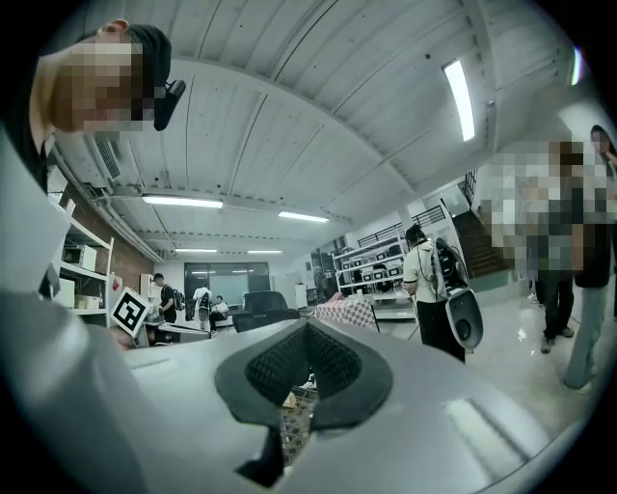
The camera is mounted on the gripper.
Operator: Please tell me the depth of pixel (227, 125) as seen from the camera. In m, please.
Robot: approx. 1.18 m
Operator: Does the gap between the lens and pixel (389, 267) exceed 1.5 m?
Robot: yep
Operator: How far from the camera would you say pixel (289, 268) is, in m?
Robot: approx. 5.34 m
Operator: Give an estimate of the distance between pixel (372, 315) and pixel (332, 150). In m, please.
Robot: approx. 2.65 m
